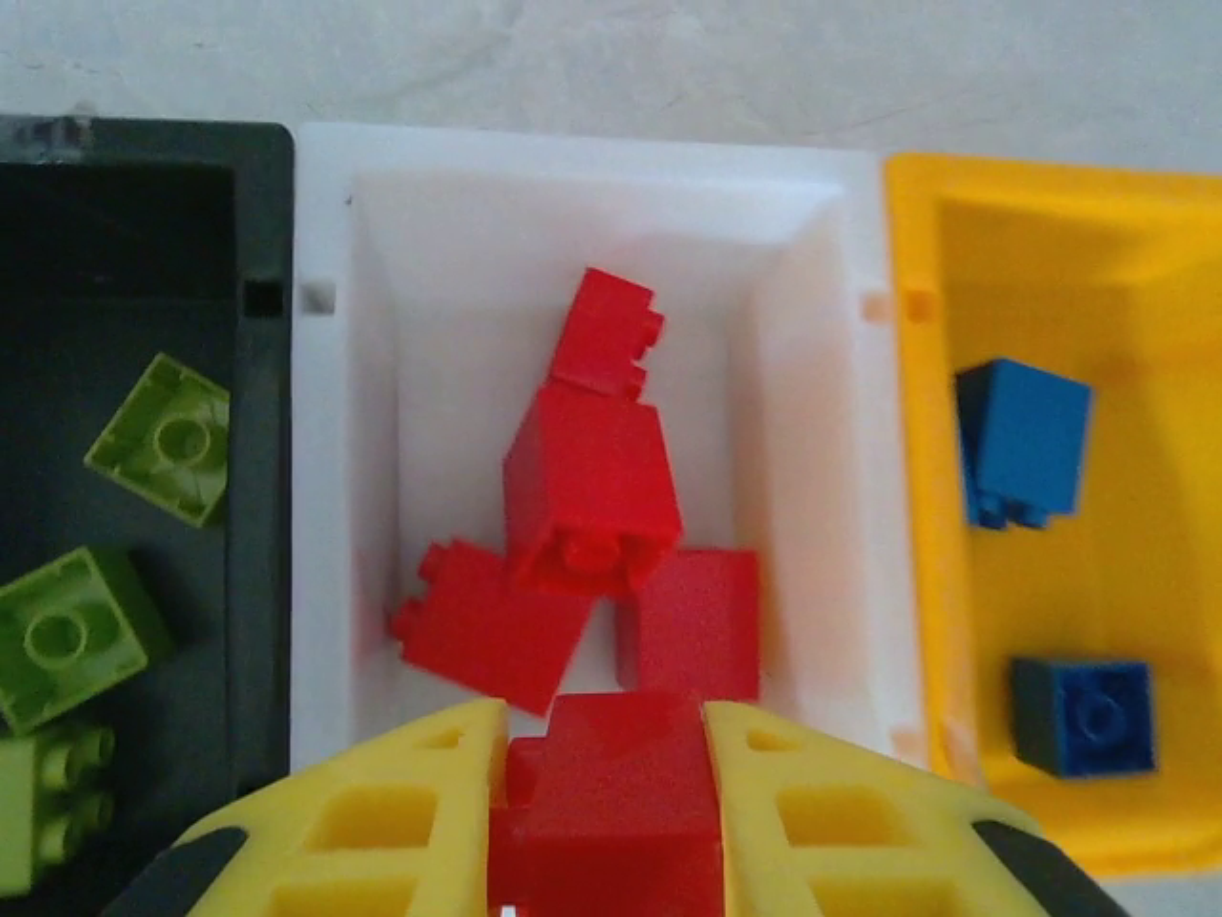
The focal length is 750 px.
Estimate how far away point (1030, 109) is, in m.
0.260
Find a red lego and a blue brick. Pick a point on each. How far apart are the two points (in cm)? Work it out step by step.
Red lego: pixel (690, 625), depth ≈ 18.9 cm
Blue brick: pixel (1079, 715), depth ≈ 21.1 cm
Difference across the image ≈ 11.8 cm
Depth difference = 21.1 - 18.9 = 2.2 cm
Total distance = √(difference across the image² + depth difference²) = √(11.8² + 2.2²) = 12.0 cm
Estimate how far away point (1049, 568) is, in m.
0.240
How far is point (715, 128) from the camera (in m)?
0.241
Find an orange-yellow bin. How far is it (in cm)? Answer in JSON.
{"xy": [1075, 272], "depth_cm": 20.7}
